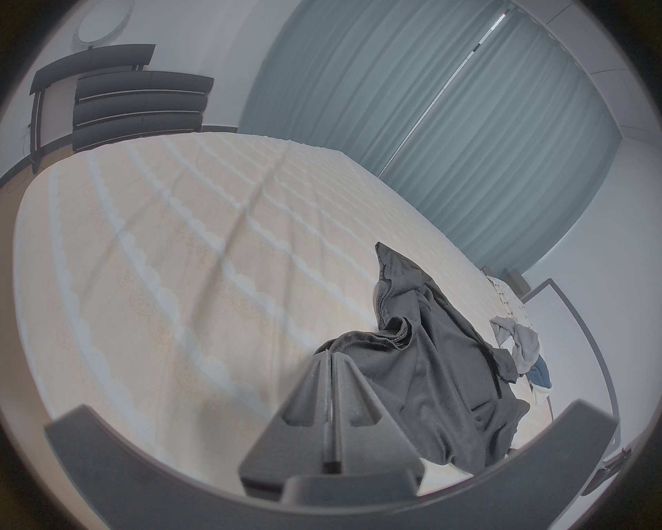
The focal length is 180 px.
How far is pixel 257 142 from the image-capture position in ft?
1.459

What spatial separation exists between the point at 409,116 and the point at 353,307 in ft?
5.085

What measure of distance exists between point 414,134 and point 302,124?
3.217 feet

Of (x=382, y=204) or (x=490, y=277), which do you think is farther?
(x=490, y=277)

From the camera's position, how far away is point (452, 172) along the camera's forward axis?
113.3cm

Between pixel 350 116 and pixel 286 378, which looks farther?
pixel 350 116

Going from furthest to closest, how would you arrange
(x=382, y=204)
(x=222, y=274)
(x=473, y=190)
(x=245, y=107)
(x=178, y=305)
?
(x=245, y=107) → (x=473, y=190) → (x=382, y=204) → (x=222, y=274) → (x=178, y=305)

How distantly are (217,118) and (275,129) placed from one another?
725 mm

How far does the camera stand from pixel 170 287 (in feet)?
0.391

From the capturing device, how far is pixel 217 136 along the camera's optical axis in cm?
34.9

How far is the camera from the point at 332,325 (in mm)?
185

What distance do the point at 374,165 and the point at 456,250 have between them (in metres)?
0.912

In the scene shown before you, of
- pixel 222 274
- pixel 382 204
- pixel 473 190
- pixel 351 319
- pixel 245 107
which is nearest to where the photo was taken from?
pixel 222 274

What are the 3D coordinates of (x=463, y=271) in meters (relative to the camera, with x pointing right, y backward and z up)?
(0.626, -0.721, -0.034)

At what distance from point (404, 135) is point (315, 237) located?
4.661 ft

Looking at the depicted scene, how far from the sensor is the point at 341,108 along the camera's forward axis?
119.2 cm

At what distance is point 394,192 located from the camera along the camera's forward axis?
108.8cm

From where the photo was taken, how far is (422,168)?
120.9 centimetres

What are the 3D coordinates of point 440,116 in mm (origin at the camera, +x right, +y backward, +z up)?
(827, -959, 1105)

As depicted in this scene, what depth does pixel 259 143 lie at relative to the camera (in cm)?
44.3

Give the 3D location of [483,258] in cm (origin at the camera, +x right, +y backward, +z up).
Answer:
(142.4, -134.0, 5.8)

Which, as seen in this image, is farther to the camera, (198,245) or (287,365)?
(198,245)

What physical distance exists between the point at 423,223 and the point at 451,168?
2.364 ft
